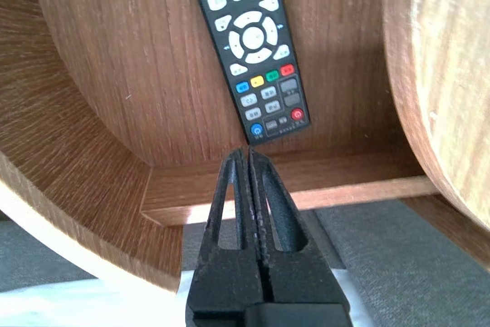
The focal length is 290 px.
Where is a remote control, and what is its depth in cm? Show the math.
Location: (257, 67)
Edges: (224, 74), (293, 50)
Size in the image = √((293 - 224)² + (74 - 50)²) = 73 px
Physical size ≈ 4.7 cm
Depth = focal length × physical size / size in the image = 290 × 4.7 / 73 = 18.7 cm
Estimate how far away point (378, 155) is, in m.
0.215
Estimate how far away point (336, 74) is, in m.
0.215
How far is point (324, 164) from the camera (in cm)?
21.3
